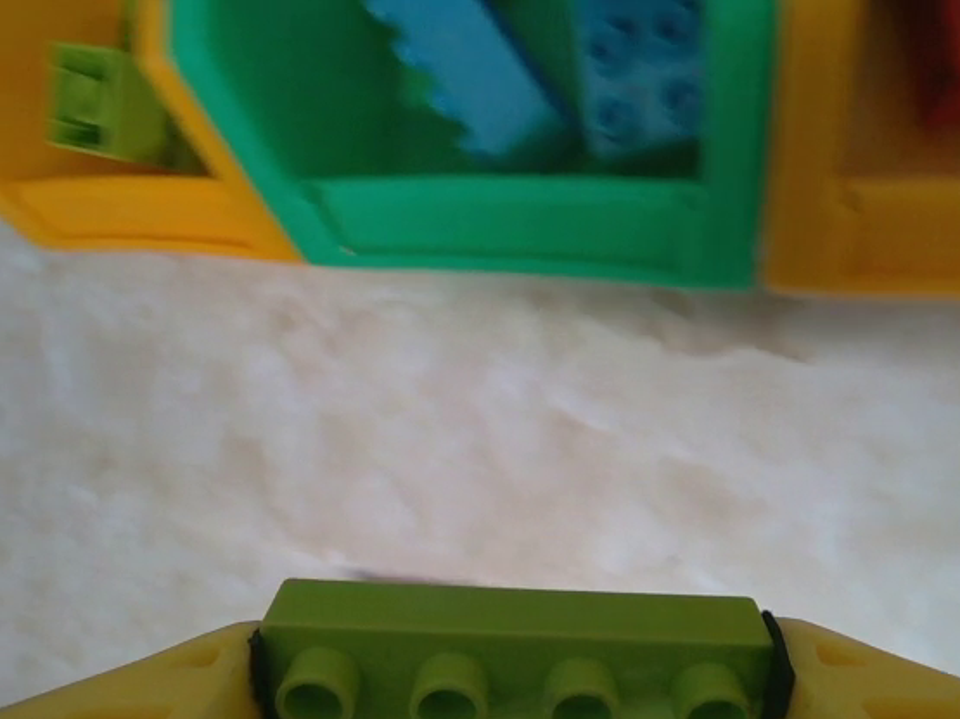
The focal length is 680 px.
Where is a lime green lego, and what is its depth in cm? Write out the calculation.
Location: (429, 699)
Edge pixels: (274, 696), (760, 696)
Apparent size = 760 - 274 = 486 px
Real size ~ 5.9 cm
Depth = focal length * real size / apparent size = 680 * 5.9 / 486 = 8.3 cm
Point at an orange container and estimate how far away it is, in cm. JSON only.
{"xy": [71, 199], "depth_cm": 21.2}
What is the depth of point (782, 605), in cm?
18.5
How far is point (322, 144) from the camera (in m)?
0.17
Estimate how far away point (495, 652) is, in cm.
8.2
